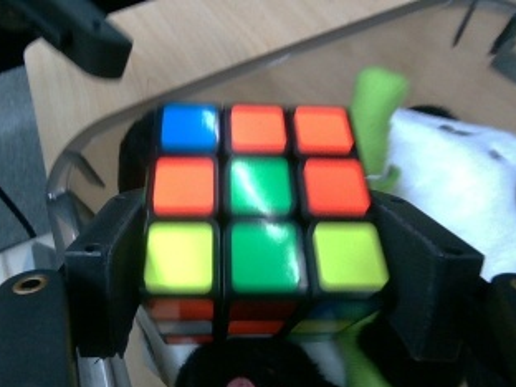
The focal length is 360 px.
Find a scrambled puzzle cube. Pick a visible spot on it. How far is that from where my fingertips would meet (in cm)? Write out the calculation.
Where the fingertips would meet: at (246, 219), depth: about 11.2 cm
Scrambled puzzle cube: at (265, 265), depth: about 7.5 cm
Forward = object depth - fingertip depth = 7.5 - 11.2 = -3.7 cm
Right of the fingertips: about 0.1 cm
Down from the fingertips: about 0.8 cm
Straight-line distance = sqrt(forward^2 + right^2 + down^2) = sqrt((-3.7)^2 + 0.1^2 + 0.8^2) = 3.8 cm
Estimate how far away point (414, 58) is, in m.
0.197
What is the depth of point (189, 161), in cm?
8.9
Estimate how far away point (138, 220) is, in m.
0.079
